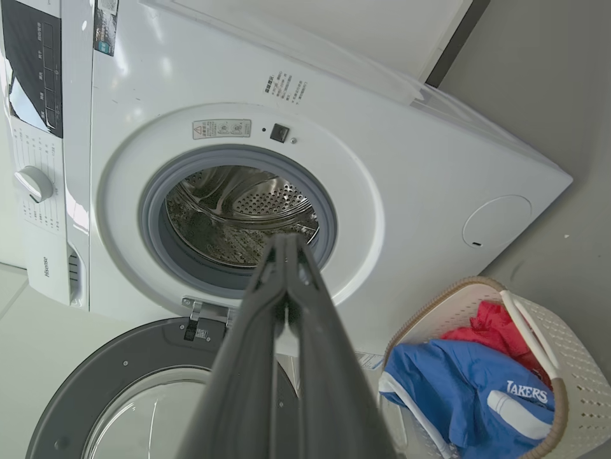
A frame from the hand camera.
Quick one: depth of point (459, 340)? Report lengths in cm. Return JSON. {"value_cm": 51.3}
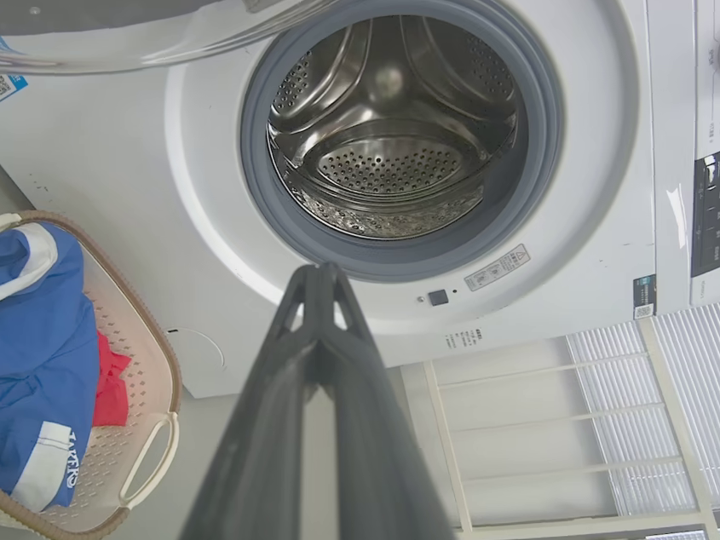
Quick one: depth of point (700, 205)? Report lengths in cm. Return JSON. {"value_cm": 47.2}
